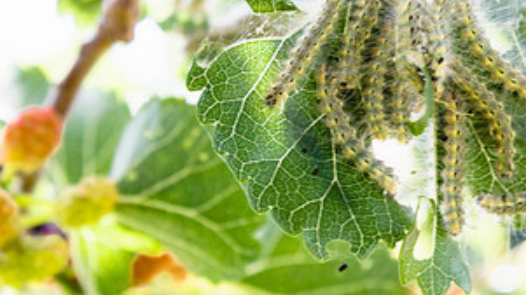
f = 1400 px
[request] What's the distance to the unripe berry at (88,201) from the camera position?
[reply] Around 0.250 metres.
